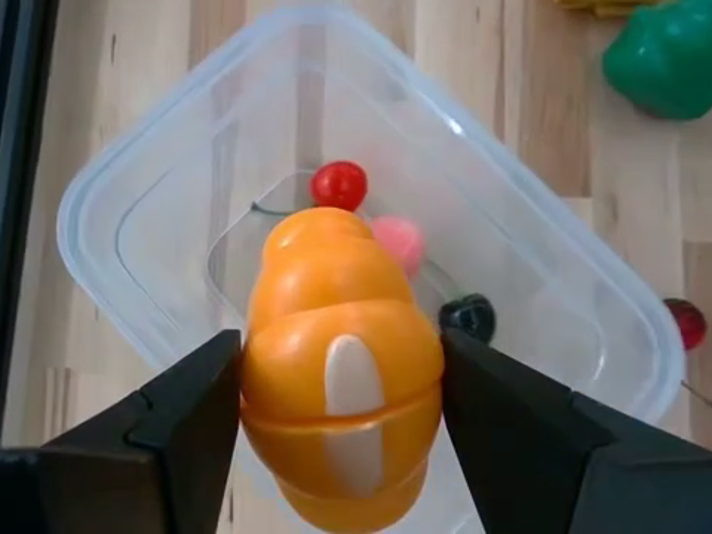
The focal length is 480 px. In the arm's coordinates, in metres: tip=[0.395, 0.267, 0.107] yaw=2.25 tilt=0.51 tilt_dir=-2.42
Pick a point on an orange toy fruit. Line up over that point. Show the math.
Orange toy fruit: at (341, 365)
Going straight down, the gripper lands at: (348, 355)
Error right in the picture ≈ -0.003 m
Error up in the picture ≈ -0.002 m
Picture right, in the arm's axes = (cos(yaw), sin(yaw)) = (cos(2.25), sin(2.25)) = (-0.628, 0.778)
Picture up, in the arm's axes = (-sin(yaw), cos(yaw)) = (-0.778, -0.628)
Move = error right × picture right + error up × picture up = -0.003 × (-0.628, 0.778) + (-0.002) × (-0.778, -0.628) = (0.003, -0.001) m
Target = tip + move = (0.395, 0.267) + (0.003, -0.001) = (0.398, 0.266) m
Length of the move = √(0.003² + (-0.001)²) = 0.003 m
Already lined up (within 0.02 m)? 0.003 < 0.02, so yes
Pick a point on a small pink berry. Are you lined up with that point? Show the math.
Small pink berry: at (398, 235)
Going straight down, the gripper lands at: (348, 355)
Error right in the picture ≈ 0.027 m
Error up in the picture ≈ 0.048 m
Picture right, in the arm's axes = (cos(yaw), sin(yaw)) = (cos(2.25), sin(2.25)) = (-0.628, 0.778)
Picture up, in the arm's axes = (-sin(yaw), cos(yaw)) = (-0.778, -0.628)
Move = error right × picture right + error up × picture up = 0.027 × (-0.628, 0.778) + 0.048 × (-0.778, -0.628) = (-0.054, -0.009) m
Target = tip + move = (0.395, 0.267) + (-0.054, -0.009) = (0.341, 0.258) m
Length of the move = √((-0.054)² + (-0.009)²) = 0.055 m
Lined up (within 0.02 m)? 0.055 ≥ 0.02, so no
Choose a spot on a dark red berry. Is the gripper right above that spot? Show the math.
Dark red berry: at (467, 313)
Going straight down, the gripper lands at: (348, 355)
Error right in the picture ≈ 0.059 m
Error up in the picture ≈ 0.016 m
Picture right, in the arm's axes = (cos(yaw), sin(yaw)) = (cos(2.25), sin(2.25)) = (-0.628, 0.778)
Picture up, in the arm's axes = (-sin(yaw), cos(yaw)) = (-0.778, -0.628)
Move = error right × picture right + error up × picture up = 0.059 × (-0.628, 0.778) + 0.016 × (-0.778, -0.628) = (-0.050, 0.036) m
Target = tip + move = (0.395, 0.267) + (-0.050, 0.036) = (0.345, 0.303) m
Length of the move = √((-0.050)² + 0.036²) = 0.062 m
Lined up (within 0.02 m)? 0.062 ≥ 0.02, so no
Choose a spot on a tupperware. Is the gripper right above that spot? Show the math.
Tupperware: at (309, 95)
Going straight down, the gripper lands at: (348, 355)
Error right in the picture ≈ -0.011 m
Error up in the picture ≈ 0.127 m
Picture right, in the arm's axes = (cos(yaw), sin(yaw)) = (cos(2.25), sin(2.25)) = (-0.628, 0.778)
Picture up, in the arm's axes = (-sin(yaw), cos(yaw)) = (-0.778, -0.628)
Move = error right × picture right + error up × picture up = -0.011 × (-0.628, 0.778) + 0.127 × (-0.778, -0.628) = (-0.092, -0.088) m
Target = tip + move = (0.395, 0.267) + (-0.092, -0.088) = (0.303, 0.179) m
Length of the move = √((-0.092)² + (-0.088)²) = 0.127 m
Lined up (within 0.02 m)? 0.127 ≥ 0.02, so no
